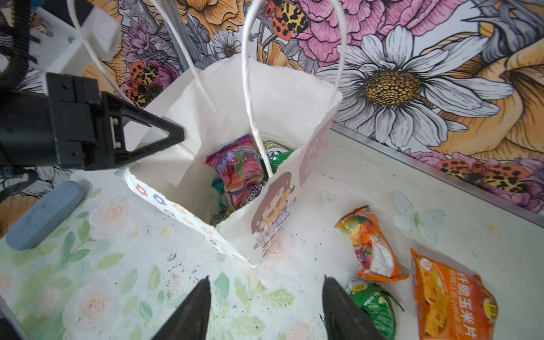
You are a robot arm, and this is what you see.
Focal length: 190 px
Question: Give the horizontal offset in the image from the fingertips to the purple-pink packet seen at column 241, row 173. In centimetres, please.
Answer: left: 3.6 cm

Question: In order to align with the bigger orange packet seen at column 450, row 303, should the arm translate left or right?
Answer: right

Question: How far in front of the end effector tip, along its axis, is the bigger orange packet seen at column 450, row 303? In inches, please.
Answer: around 5.2 in

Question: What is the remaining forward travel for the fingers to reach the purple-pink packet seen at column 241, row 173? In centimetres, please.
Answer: around 20.1 cm

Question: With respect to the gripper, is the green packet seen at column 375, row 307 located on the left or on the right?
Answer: right

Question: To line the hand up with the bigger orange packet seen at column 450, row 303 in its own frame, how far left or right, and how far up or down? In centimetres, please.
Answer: right: 31.1 cm, down: 22.6 cm

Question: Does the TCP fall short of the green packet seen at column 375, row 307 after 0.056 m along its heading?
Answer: yep

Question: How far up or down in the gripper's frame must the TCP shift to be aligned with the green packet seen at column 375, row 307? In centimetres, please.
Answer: down: 20.1 cm

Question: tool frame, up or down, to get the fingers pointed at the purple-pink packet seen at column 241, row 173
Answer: down

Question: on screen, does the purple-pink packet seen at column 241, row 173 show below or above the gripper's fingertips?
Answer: above

